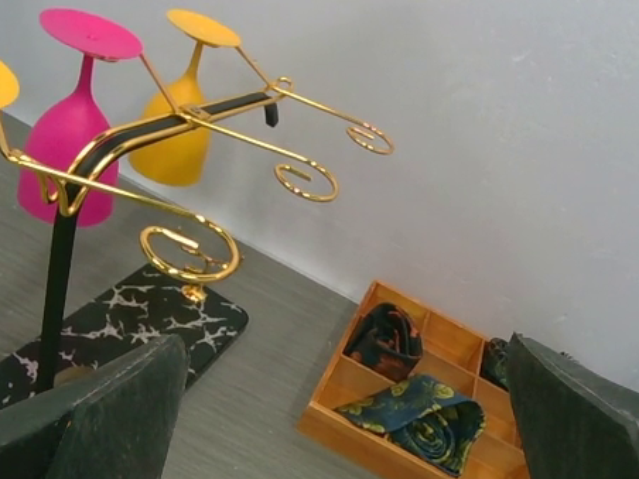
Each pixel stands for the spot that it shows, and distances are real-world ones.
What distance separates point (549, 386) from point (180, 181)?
0.566m

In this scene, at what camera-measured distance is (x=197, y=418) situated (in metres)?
0.547

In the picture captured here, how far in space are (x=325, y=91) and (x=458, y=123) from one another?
0.550ft

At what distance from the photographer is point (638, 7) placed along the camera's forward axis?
553 millimetres

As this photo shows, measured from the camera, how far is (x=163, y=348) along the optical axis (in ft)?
0.442

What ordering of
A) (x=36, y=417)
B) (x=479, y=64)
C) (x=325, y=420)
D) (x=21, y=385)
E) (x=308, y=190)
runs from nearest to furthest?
(x=36, y=417), (x=21, y=385), (x=325, y=420), (x=479, y=64), (x=308, y=190)

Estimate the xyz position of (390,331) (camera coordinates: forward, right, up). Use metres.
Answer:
(0.658, 0.086, -0.111)

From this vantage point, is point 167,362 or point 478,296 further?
point 478,296

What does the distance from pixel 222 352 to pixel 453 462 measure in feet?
0.909

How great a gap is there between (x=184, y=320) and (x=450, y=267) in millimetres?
354

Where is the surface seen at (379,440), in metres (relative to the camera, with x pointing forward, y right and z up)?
(0.542, 0.060, -0.202)

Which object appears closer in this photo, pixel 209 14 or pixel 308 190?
pixel 209 14

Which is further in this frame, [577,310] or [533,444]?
[577,310]

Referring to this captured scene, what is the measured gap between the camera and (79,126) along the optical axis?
19.10 inches

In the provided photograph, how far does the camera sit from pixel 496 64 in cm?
62.0

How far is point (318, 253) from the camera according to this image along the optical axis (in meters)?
0.804

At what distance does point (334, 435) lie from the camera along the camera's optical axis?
559 millimetres

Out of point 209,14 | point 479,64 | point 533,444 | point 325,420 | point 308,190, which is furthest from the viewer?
point 308,190

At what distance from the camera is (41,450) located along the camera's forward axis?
0.082 m

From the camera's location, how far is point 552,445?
11.0 centimetres

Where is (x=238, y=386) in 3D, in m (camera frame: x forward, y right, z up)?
(0.597, -0.088, -0.160)

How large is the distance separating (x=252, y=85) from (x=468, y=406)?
472 millimetres

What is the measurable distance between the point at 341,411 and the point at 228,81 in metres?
0.439
